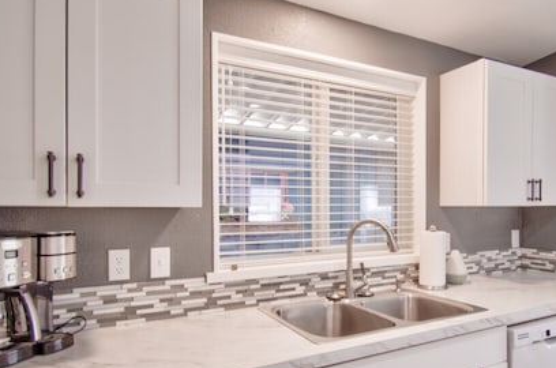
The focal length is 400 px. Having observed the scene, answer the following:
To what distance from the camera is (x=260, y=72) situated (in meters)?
1.99

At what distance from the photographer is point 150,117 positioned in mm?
1455

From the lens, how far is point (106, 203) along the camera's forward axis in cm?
139

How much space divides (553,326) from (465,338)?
0.56 meters

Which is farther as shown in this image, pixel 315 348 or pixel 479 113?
pixel 479 113

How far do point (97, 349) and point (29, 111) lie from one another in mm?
763

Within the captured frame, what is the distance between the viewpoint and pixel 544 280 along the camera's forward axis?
7.39 feet

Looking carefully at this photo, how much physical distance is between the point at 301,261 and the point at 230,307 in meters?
0.43

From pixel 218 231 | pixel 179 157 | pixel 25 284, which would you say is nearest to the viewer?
pixel 25 284

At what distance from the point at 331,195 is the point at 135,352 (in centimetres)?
121

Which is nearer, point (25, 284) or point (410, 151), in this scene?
point (25, 284)

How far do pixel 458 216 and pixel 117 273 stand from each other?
194cm

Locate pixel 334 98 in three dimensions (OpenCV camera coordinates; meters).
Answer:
(0.33, -0.48, 2.23)

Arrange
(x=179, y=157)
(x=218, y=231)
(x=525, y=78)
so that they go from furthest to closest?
(x=525, y=78), (x=218, y=231), (x=179, y=157)

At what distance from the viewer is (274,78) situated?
2.03m

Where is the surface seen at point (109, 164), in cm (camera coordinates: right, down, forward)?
(-54, -6, 140)

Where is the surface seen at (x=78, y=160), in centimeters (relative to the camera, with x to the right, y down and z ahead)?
(-61, -7, 135)

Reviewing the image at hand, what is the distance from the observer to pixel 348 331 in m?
1.83

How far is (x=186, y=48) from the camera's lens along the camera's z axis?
4.93 ft

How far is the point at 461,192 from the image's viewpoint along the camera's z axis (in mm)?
2208

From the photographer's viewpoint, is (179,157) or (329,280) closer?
(179,157)

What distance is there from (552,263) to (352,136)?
1.64 meters

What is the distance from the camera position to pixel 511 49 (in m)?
2.49
